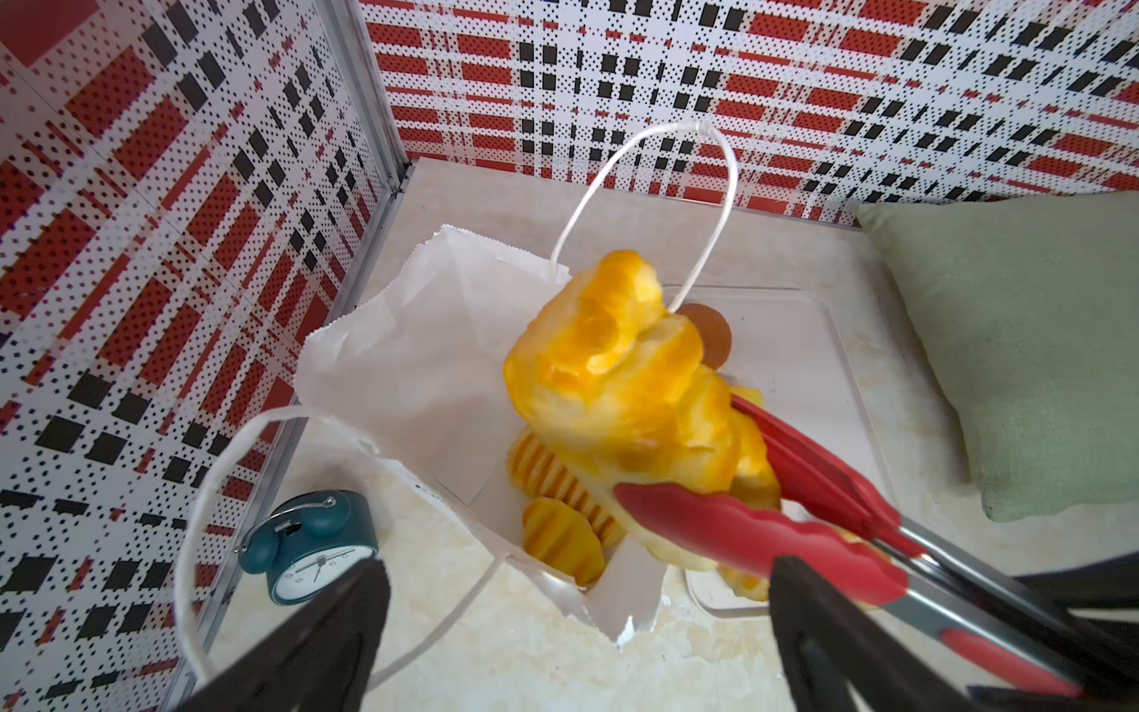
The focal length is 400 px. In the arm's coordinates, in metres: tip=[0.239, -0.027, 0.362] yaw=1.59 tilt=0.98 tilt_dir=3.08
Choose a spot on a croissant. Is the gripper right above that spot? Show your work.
Croissant: pixel (619, 399)
Spot straight below the gripper: (550, 583)
Offset right in the image ≈ 0.013 m
Offset up in the image ≈ 0.043 m
Image right, in the arm's axes = (cos(yaw), sin(yaw)) = (cos(1.59), sin(1.59)) = (-0.019, 1.000)
Image up, in the arm's axes = (-sin(yaw), cos(yaw)) = (-1.000, -0.019)
Move = offset right × image right + offset up × image up = 0.013 × (-0.019, 1.000) + 0.043 × (-1.000, -0.019) = (-0.043, 0.012) m
Target = tip + move = (0.239, -0.027) + (-0.043, 0.012) = (0.196, -0.015) m
Length of the move = √((-0.043)² + 0.012²) = 0.045 m
Lined up (within 0.02 m)? 0.045 ≥ 0.02, so no
